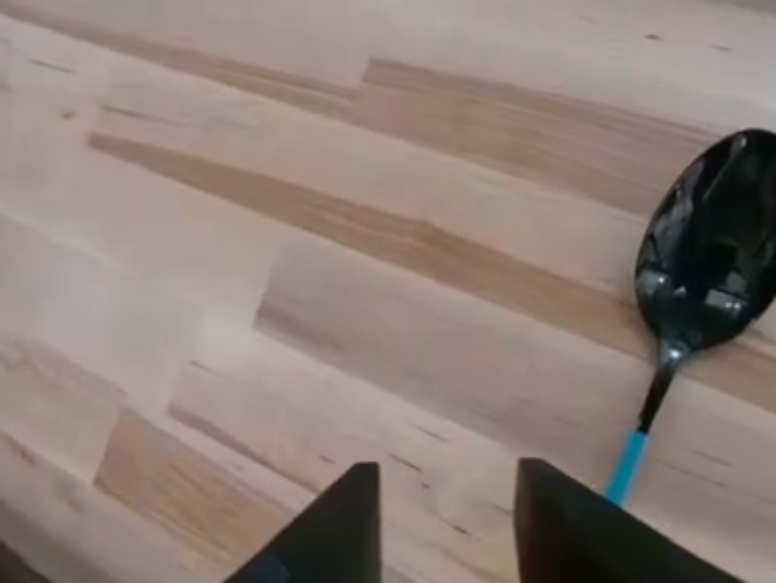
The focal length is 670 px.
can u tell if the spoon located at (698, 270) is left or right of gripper right
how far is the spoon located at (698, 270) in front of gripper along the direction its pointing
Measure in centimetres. 10.1
